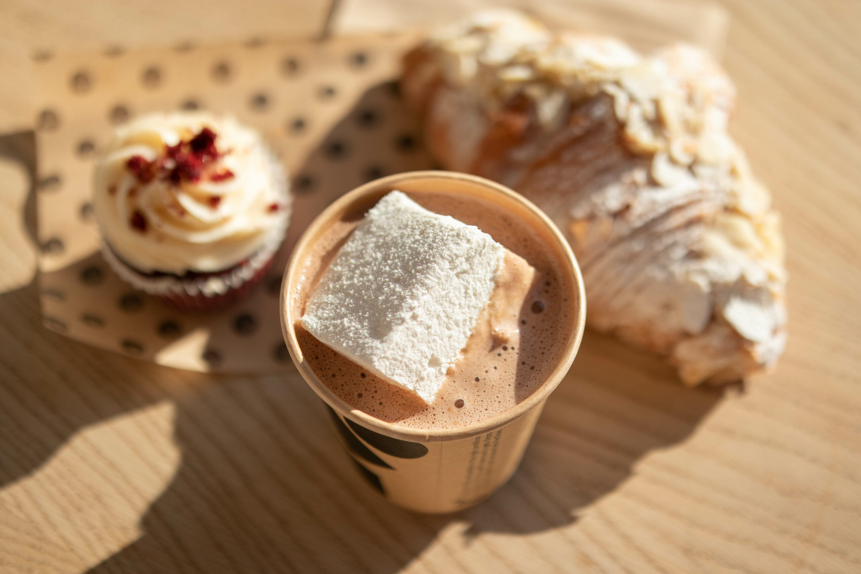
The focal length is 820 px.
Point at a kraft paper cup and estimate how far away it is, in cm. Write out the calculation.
Location: (431, 450)
Endpoints: (415, 171), (443, 512)
Span in the image = √((443 - 415)² + (512 - 171)²) = 342 px
Real span ≈ 9.5 cm
Depth = focal length × real span / span in the image = 820 × 9.5 / 342 = 22.8 cm
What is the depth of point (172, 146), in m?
0.281
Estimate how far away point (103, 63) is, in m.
0.336
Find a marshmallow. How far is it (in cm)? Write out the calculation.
Location: (406, 293)
Endpoints: (352, 360), (460, 222)
Span in the image = √((460 - 352)² + (360 - 222)²) = 175 px
Real span ≈ 4.4 cm
Depth = focal length × real span / span in the image = 820 × 4.4 / 175 = 20.6 cm
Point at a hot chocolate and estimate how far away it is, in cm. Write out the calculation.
Location: (492, 341)
Endpoints: (316, 374), (574, 284)
Span in the image = √((574 - 316)² + (374 - 284)²) = 273 px
Real span ≈ 7.2 cm
Depth = focal length × real span / span in the image = 820 × 7.2 / 273 = 21.6 cm
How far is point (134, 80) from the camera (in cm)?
33.8
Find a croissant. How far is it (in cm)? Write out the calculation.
Location: (618, 180)
Endpoints: (458, 22), (783, 342)
Span in the image = √((783 - 458)² + (342 - 22)²) = 456 px
Real span ≈ 16.0 cm
Depth = focal length × real span / span in the image = 820 × 16.0 / 456 = 28.8 cm
